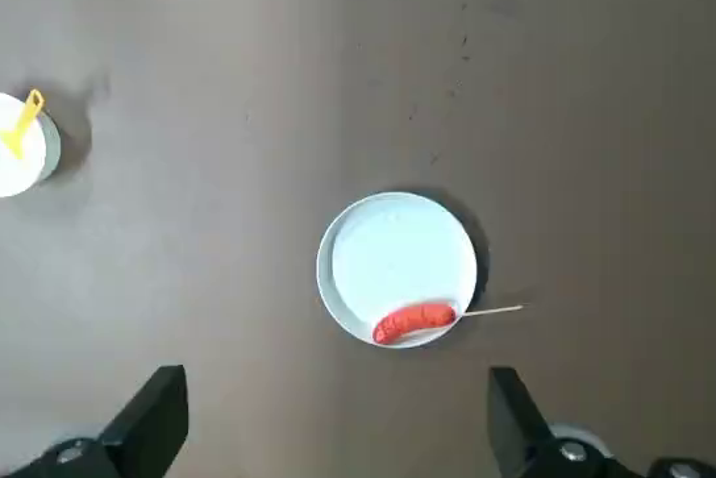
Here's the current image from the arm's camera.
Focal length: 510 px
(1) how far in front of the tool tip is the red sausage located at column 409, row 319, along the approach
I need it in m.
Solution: 0.416 m
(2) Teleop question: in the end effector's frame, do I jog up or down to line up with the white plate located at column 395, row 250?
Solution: down
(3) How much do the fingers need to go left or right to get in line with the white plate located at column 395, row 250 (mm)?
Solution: right by 38 mm
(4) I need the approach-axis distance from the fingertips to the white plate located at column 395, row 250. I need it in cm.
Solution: 43.8 cm
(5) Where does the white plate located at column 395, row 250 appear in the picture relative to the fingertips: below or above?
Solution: above
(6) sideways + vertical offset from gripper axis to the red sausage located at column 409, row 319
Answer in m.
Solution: right by 0.054 m and down by 0.139 m
